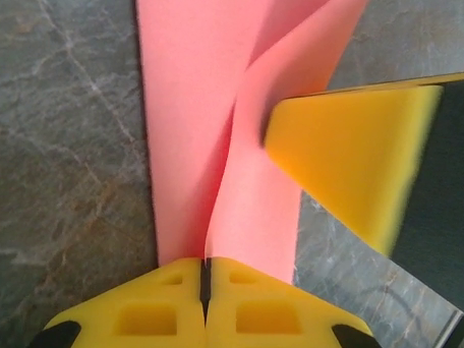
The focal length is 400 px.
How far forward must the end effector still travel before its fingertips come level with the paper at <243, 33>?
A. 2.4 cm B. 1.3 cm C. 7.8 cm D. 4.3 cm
A
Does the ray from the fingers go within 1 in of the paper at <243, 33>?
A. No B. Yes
A
